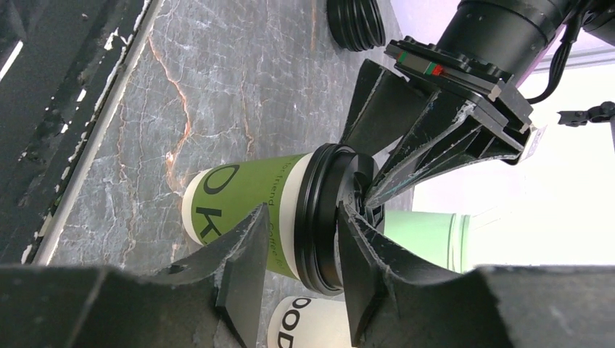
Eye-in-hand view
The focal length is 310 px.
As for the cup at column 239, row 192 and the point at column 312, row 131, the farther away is the point at column 312, row 131.
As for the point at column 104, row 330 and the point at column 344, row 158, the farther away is the point at column 344, row 158.
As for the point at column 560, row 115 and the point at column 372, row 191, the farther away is the point at column 560, row 115.
